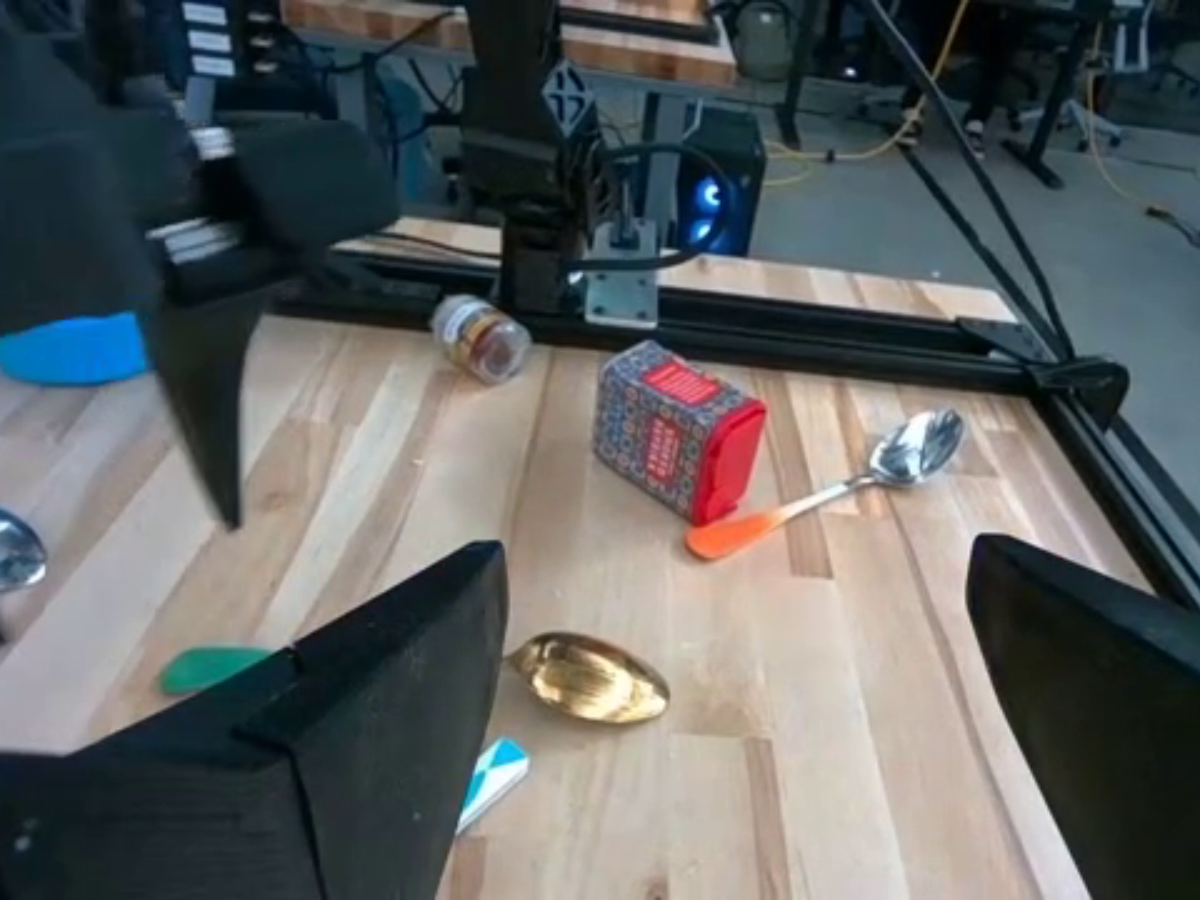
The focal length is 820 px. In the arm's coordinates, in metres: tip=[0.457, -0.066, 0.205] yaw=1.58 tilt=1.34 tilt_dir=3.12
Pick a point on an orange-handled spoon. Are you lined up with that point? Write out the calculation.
Orange-handled spoon: pixel (916, 451)
Going straight down, the gripper lands: below the picture
Gap right in the picture ≈ 0.149 m
Gap up in the picture ≈ 0.321 m
Picture right, in the arm's axes = (cos(yaw), sin(yaw)) = (cos(1.58), sin(1.58)) = (-0.009, 1.000)
Picture up, in the arm's axes = (-sin(yaw), cos(yaw)) = (-1.000, -0.009)
Move = gap right · picture right + gap up · picture up = 0.149 · (-0.009, 1.000) + 0.321 · (-1.000, -0.009) = (-0.322, 0.146) m
Target = tip + move = (0.457, -0.066) + (-0.322, 0.146) = (0.135, 0.080) m
Distance to move = √((-0.322)² + 0.146²) = 0.354 m
Lined up (within 0.02 m)? 0.354 ≥ 0.02, so no
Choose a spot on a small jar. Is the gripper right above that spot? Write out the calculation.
Small jar: pixel (481, 338)
Going straight down, the gripper lands: below the picture
Gap right in the picture ≈ -0.118 m
Gap up in the picture ≈ 0.376 m
Picture right, in the arm's axes = (cos(yaw), sin(yaw)) = (cos(1.58), sin(1.58)) = (-0.009, 1.000)
Picture up, in the arm's axes = (-sin(yaw), cos(yaw)) = (-1.000, -0.009)
Move = gap right · picture right + gap up · picture up = -0.118 · (-0.009, 1.000) + 0.376 · (-1.000, -0.009) = (-0.375, -0.121) m
Target = tip + move = (0.457, -0.066) + (-0.375, -0.121) = (0.082, -0.187) m
Distance to move = √((-0.375)² + (-0.121)²) = 0.394 m
Lined up (within 0.02 m)? 0.394 ≥ 0.02, so no
